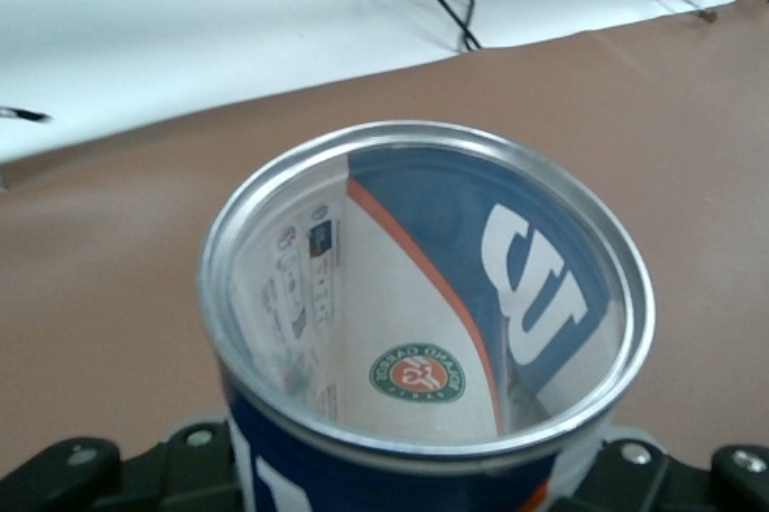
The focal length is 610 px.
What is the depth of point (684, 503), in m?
0.105
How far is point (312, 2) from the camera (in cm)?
64.6
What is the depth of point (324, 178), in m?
0.142
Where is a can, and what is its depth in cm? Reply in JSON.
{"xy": [428, 307], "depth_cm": 16.3}
